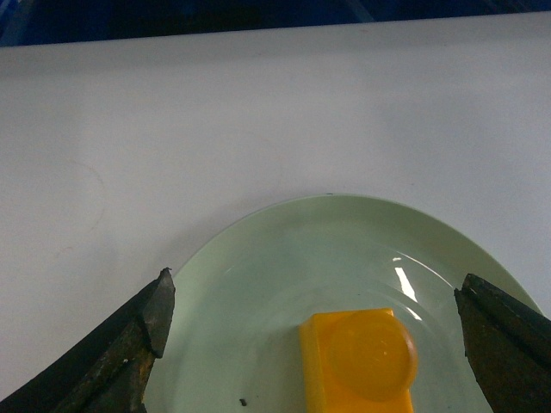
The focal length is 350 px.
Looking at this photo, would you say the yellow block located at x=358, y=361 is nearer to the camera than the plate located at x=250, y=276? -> yes
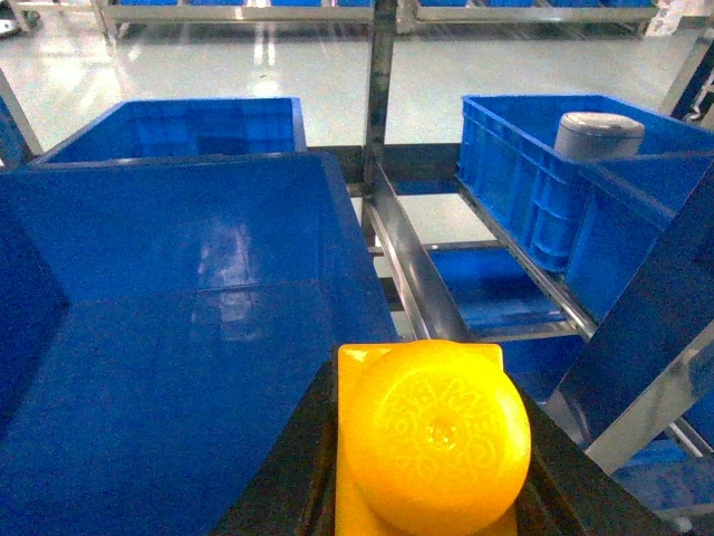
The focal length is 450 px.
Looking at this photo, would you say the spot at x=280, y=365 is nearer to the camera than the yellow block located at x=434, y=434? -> no
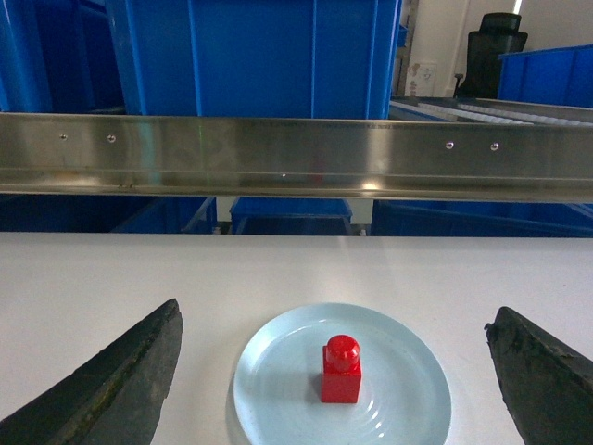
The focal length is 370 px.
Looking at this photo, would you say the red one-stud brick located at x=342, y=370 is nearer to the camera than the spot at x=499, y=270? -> yes
